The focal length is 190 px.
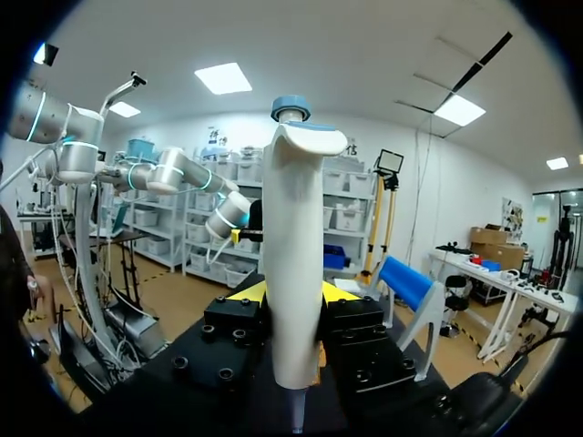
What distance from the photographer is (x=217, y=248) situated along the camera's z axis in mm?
2250

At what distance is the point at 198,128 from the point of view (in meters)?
2.856

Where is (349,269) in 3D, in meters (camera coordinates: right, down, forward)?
(0.598, 0.636, 2.013)

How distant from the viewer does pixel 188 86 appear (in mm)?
1950

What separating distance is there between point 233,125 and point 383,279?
3.061 metres

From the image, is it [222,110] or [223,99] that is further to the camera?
[222,110]

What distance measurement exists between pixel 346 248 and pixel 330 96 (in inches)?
80.81

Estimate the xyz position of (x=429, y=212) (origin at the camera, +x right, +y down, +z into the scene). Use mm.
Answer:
(2042, -1, 2417)

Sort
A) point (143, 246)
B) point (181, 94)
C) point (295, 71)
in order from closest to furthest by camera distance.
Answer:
1. point (295, 71)
2. point (181, 94)
3. point (143, 246)

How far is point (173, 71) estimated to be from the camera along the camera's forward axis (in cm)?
152.2

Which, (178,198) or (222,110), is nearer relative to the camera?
(178,198)

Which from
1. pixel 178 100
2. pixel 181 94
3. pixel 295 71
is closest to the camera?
pixel 295 71

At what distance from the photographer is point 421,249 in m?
2.430

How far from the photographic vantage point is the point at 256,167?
7.155 feet

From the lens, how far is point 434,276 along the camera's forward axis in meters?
2.340

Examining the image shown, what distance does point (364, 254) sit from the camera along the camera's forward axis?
2.408 meters

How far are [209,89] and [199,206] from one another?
165.7cm

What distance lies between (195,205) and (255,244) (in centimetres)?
107.6

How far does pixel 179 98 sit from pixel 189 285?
276.5 centimetres

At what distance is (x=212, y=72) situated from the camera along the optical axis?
166.7 cm

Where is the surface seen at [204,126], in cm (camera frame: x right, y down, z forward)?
(-158.5, -150.9, 284.2)

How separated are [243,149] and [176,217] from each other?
1.622 metres

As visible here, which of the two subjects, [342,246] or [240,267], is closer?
[240,267]
